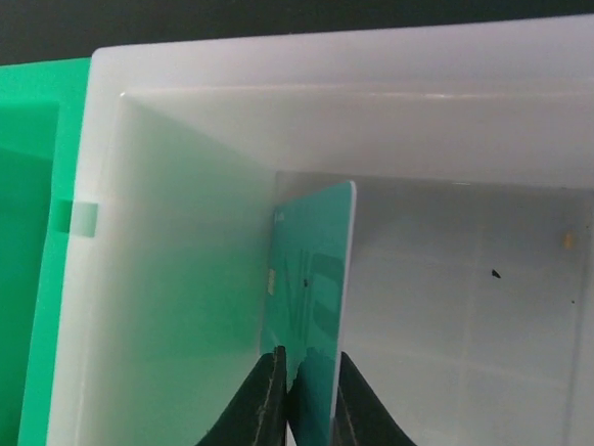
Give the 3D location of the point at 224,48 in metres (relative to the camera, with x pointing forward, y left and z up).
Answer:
(0.072, 0.013, 0.031)

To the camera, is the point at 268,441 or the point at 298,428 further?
the point at 298,428

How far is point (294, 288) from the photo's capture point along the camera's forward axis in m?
0.11

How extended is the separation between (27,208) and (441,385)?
188 millimetres

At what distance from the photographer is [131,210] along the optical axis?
0.08 metres

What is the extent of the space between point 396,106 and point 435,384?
0.310 feet

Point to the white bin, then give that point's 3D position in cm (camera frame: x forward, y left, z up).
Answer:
(175, 191), at (9.3, 2.8, 0.7)

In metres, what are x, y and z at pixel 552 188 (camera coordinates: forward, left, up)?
(0.116, -0.074, 0.010)

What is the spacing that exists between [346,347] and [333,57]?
9.9 centimetres

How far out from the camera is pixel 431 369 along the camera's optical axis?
0.409 feet

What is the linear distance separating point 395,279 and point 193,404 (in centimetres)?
7.2

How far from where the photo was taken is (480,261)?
12.2 centimetres

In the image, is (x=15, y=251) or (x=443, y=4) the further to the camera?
(x=15, y=251)

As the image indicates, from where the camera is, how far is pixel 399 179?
0.13 metres

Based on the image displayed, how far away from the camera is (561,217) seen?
0.377ft

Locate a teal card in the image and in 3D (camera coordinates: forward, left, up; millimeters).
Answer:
(312, 283), at (93, -4, -14)

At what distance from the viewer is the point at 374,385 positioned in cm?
13.0

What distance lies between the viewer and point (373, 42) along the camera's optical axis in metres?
0.06

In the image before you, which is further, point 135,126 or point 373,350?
point 373,350
